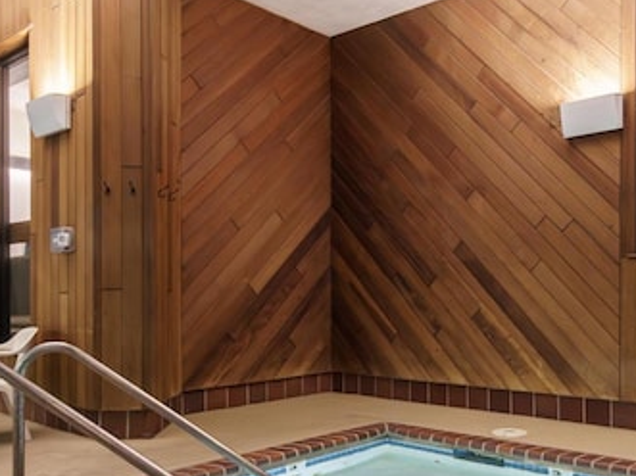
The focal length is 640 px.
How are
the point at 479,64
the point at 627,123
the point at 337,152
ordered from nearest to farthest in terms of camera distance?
the point at 627,123
the point at 479,64
the point at 337,152

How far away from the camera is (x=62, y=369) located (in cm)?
410

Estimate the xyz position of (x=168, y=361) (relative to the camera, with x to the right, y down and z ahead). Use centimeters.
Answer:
(-86, 75, 400)

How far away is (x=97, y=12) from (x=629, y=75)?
3.05m

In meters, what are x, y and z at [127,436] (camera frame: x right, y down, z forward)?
(-1.03, 1.12, 3.75)

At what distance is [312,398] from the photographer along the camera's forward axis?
5077mm

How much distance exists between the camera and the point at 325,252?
5.39 metres

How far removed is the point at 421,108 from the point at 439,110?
0.16m

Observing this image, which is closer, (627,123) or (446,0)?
(627,123)

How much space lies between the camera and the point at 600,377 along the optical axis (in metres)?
3.67

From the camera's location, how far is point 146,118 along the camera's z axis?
13.0 feet

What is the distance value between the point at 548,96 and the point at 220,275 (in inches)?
101

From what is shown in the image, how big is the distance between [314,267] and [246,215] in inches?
28.6

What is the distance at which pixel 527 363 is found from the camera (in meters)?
4.07

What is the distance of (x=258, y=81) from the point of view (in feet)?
16.6

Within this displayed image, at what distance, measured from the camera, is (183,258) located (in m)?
4.60

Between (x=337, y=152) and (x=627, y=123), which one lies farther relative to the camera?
(x=337, y=152)

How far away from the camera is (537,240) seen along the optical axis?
13.3 ft

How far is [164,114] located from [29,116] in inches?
34.6

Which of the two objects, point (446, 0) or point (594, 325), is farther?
point (446, 0)

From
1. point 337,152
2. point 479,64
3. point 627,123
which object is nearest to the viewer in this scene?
point 627,123

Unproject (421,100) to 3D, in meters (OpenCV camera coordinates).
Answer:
(0.79, -1.01, 4.82)

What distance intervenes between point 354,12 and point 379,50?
12.9 inches
